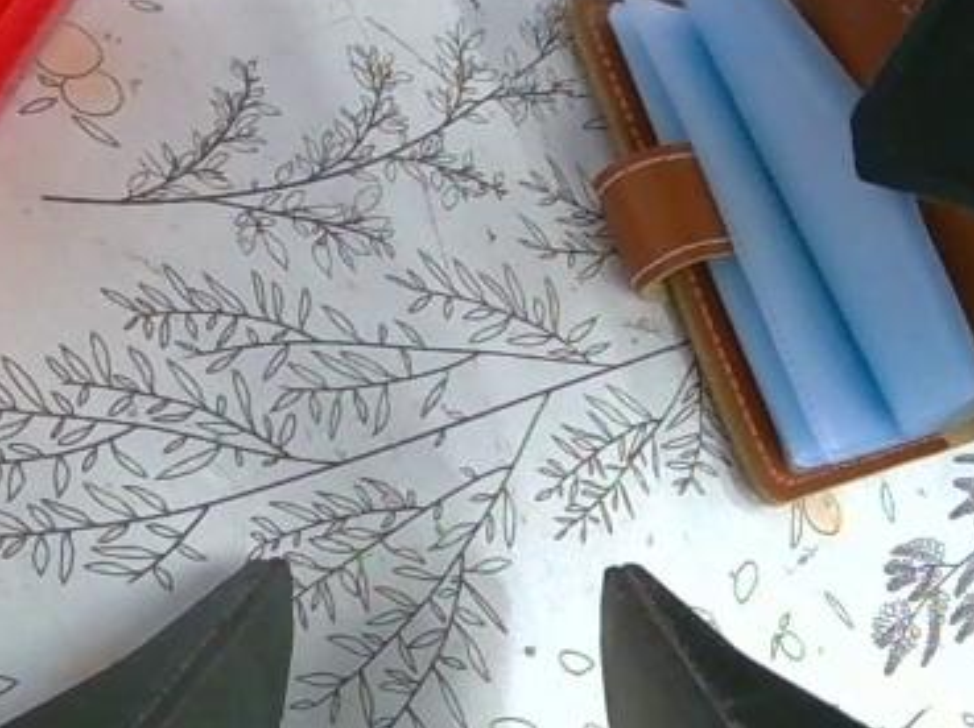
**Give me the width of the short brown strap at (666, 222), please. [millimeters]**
18 millimeters

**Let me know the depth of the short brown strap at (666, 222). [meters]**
0.193 meters

